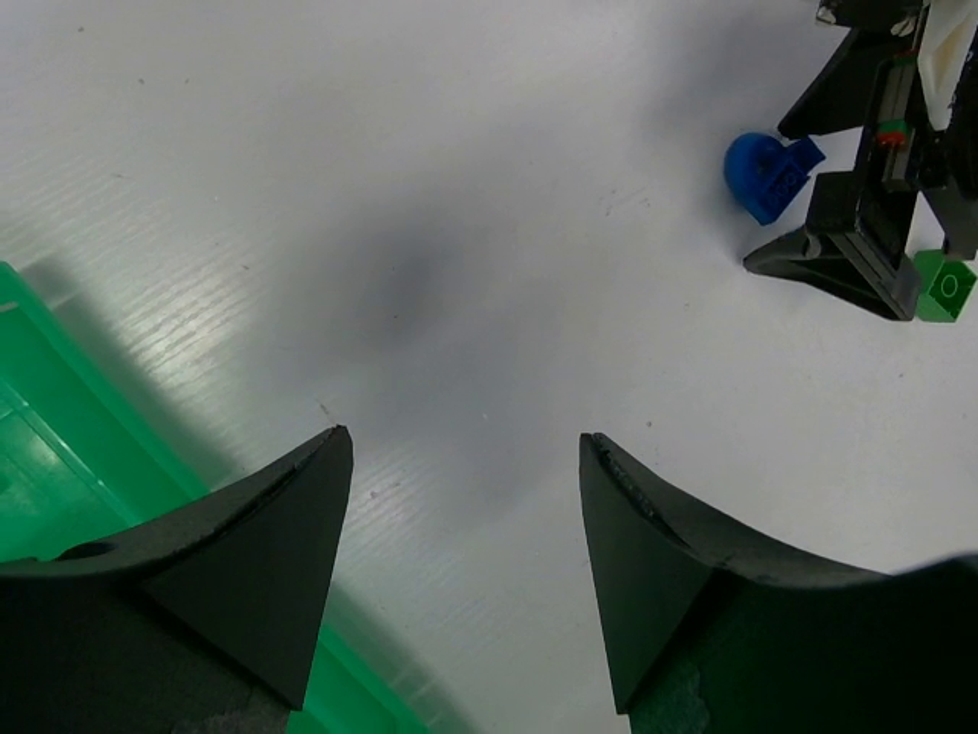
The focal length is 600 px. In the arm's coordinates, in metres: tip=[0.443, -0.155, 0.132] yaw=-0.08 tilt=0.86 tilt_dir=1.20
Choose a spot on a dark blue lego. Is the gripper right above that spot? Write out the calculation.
Dark blue lego: at (766, 172)
Spot straight below the gripper: (389, 392)
Gap right in the picture ~ 0.188 m
Gap up in the picture ~ 0.108 m
Picture right, in the arm's axes = (cos(yaw), sin(yaw)) = (cos(-0.08), sin(-0.08)) = (0.997, -0.080)
Picture up, in the arm's axes = (-sin(yaw), cos(yaw)) = (0.080, 0.997)
Move = gap right * picture right + gap up * picture up = 0.188 * (0.997, -0.080) + 0.108 * (0.080, 0.997) = (0.196, 0.093) m
New position = tip + move = (0.443, -0.155) + (0.196, 0.093) = (0.639, -0.062) m
Distance to move = sqrt(0.196**2 + 0.093**2) = 0.217 m
Lined up (within 0.02 m)? 0.217 >= 0.02, so no
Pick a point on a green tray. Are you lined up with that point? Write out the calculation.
Green tray: at (86, 473)
Spot straight below the gripper: (389, 392)
Gap right in the picture ~ -0.105 m
Gap up in the picture ~ -0.019 m
Picture right, in the arm's axes = (cos(yaw), sin(yaw)) = (cos(-0.08), sin(-0.08)) = (0.997, -0.080)
Picture up, in the arm's axes = (-sin(yaw), cos(yaw)) = (0.080, 0.997)
Move = gap right * picture right + gap up * picture up = -0.105 * (0.997, -0.080) + (-0.019) * (0.080, 0.997) = (-0.106, -0.011) m
New position = tip + move = (0.443, -0.155) + (-0.106, -0.011) = (0.337, -0.166) m
Distance to move = sqrt((-0.106)**2 + (-0.011)**2) = 0.107 m
Lined up (within 0.02 m)? 0.107 >= 0.02, so no
